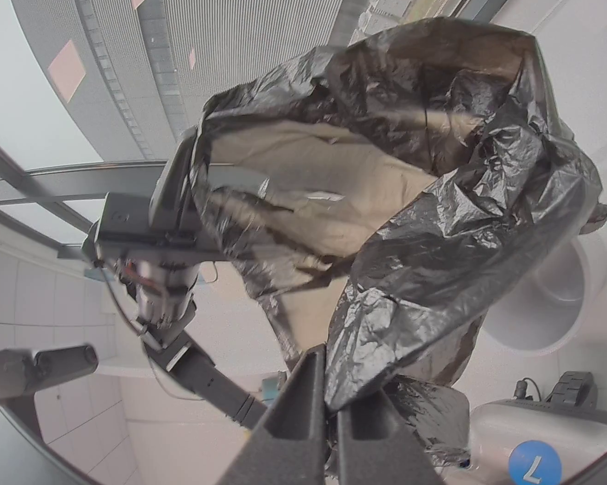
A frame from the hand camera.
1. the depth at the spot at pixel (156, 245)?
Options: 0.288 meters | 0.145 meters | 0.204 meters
0.145 meters
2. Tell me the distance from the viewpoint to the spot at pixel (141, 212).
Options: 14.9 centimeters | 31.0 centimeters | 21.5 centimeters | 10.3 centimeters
14.9 centimeters
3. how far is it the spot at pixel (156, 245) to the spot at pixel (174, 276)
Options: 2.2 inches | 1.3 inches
1.3 inches
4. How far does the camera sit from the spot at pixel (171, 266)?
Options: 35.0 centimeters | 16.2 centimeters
16.2 centimeters
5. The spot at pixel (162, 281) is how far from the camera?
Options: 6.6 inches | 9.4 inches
6.6 inches
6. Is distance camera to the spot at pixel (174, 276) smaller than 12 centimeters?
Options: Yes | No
No
